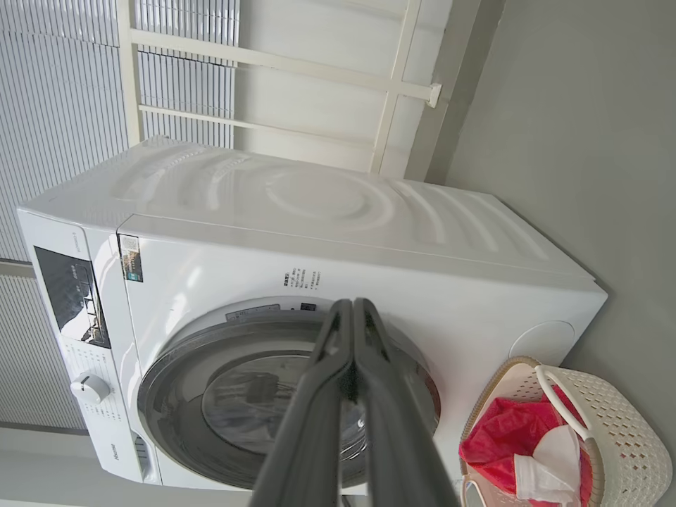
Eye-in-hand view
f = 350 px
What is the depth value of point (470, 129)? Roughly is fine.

102 centimeters from the camera.

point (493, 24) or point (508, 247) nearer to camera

Point (508, 247) is nearer the lens.

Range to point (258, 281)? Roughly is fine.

46 centimeters or so.

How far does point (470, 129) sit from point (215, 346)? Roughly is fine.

About 94 centimeters apart.

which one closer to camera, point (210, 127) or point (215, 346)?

Point (215, 346) is closest.

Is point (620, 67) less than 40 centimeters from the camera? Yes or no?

No

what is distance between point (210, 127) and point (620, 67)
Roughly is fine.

My estimate is 113 centimeters.

